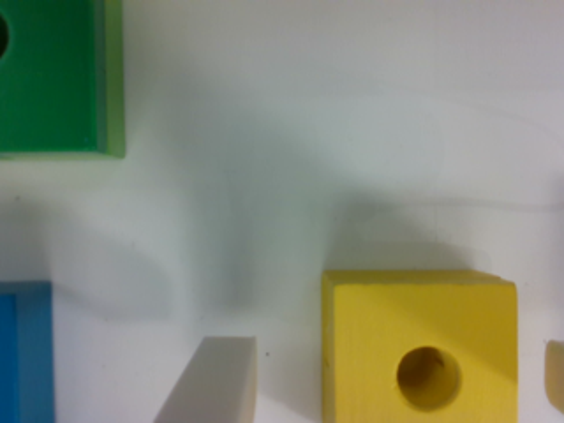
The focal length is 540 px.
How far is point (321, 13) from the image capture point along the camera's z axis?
170mm

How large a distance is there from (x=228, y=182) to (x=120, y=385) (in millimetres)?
72

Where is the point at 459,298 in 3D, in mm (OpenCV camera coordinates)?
(47, 24, 146)

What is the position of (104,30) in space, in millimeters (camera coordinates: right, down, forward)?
(-49, -49, 149)

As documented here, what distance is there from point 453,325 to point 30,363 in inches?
4.61

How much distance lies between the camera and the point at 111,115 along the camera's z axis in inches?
6.12

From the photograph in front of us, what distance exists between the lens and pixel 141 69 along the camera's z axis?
169mm

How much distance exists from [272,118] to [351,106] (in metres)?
0.026

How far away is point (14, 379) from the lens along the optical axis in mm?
144

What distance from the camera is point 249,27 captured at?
170 mm

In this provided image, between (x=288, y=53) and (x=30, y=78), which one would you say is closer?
(x=30, y=78)

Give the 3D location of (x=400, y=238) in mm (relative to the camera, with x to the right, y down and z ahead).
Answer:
(38, 9, 174)

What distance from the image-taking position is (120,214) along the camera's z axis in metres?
0.170

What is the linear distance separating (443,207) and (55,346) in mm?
130

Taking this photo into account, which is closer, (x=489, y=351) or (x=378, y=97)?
(x=489, y=351)

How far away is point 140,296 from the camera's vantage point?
17.1cm

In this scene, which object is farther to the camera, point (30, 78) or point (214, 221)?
point (214, 221)

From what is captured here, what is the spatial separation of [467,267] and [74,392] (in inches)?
5.15

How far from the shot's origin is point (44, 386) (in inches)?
6.38

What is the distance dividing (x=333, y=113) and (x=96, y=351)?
0.106 m

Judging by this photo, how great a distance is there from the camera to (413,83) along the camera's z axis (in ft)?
0.565
